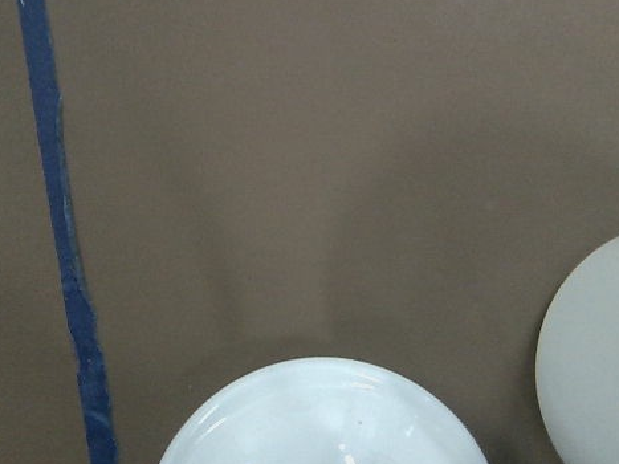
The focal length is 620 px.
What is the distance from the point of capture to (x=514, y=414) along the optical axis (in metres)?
0.203

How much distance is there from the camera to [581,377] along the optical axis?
7.09 inches

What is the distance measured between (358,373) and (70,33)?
0.149 metres

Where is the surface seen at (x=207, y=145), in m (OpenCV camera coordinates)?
(-0.034, -0.029, 0.208)

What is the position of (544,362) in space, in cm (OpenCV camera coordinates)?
(7.5, 4.2, 19.9)

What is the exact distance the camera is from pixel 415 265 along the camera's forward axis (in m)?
0.207

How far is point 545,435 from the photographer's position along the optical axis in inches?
8.00

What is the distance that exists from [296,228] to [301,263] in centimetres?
1.2

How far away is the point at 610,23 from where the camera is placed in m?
0.216

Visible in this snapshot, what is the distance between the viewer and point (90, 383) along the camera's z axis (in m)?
0.199

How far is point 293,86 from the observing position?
0.210m

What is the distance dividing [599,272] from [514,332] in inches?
1.28

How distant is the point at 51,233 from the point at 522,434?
0.169m

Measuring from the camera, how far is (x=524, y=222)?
0.686ft

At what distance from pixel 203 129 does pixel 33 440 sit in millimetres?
117

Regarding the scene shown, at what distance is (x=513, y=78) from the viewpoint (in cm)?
21.3

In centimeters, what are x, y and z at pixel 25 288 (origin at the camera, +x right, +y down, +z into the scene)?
(-9.4, 1.9, 20.1)

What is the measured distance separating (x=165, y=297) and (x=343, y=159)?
7.5 centimetres
